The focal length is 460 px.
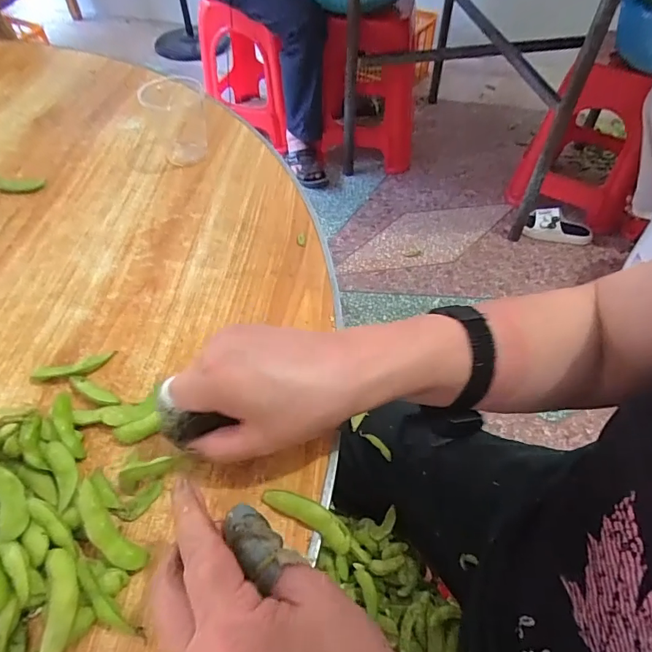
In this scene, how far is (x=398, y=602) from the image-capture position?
43.7 cm

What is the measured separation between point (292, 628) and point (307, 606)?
0.49 inches

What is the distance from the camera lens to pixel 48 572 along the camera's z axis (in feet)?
0.76

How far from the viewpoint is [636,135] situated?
133.8cm

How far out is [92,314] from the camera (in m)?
0.37

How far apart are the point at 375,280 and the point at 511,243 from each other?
46.6 cm

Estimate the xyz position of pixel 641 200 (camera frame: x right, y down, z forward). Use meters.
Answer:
(0.823, -0.322, 1.230)

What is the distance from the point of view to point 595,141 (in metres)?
1.72

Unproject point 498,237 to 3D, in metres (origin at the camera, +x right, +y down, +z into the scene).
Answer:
(0.549, -0.278, 1.492)

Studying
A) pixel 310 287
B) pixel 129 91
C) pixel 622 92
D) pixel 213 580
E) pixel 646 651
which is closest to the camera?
pixel 213 580

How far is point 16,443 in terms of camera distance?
0.27 m

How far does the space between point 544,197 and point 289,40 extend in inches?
34.91

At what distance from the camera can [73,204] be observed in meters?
0.46

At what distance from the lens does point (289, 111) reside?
62.64 inches

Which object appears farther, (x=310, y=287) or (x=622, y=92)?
(x=622, y=92)

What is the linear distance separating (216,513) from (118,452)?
0.08 metres

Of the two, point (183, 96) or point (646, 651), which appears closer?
point (646, 651)

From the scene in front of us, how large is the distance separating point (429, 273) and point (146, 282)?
1.10 m

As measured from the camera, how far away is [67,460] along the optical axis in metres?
0.27

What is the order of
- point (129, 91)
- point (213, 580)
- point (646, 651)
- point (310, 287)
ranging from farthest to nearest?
point (129, 91), point (310, 287), point (646, 651), point (213, 580)

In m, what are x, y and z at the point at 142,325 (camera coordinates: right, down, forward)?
(-0.146, 0.001, 0.367)

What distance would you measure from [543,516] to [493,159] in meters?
1.60

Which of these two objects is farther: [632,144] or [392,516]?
[632,144]
